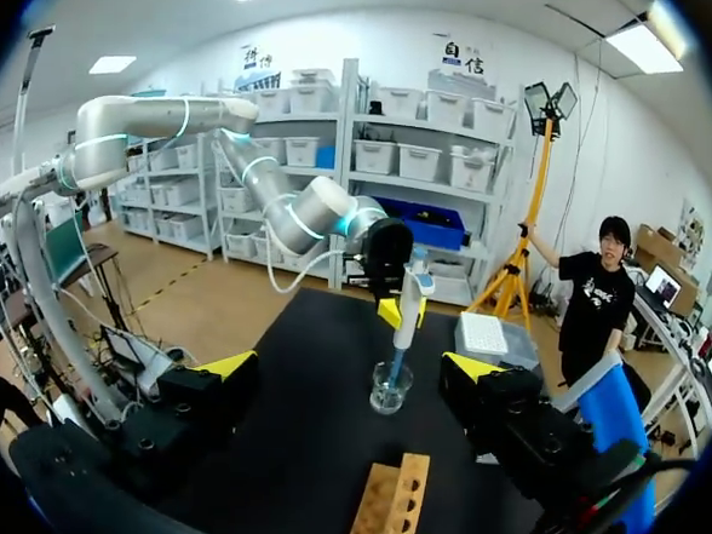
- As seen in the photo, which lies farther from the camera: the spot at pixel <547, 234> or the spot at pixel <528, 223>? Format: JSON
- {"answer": "spot at pixel <547, 234>"}
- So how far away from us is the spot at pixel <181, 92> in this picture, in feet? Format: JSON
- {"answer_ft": 7.0}
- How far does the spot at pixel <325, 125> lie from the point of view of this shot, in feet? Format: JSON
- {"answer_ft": 6.5}
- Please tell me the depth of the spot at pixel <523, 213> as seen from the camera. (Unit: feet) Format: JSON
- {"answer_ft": 6.3}
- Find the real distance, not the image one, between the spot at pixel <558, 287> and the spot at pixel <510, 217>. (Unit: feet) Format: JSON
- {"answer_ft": 3.2}
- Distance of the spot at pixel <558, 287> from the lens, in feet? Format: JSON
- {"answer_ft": 6.6}
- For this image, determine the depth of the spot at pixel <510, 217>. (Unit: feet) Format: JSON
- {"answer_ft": 6.4}
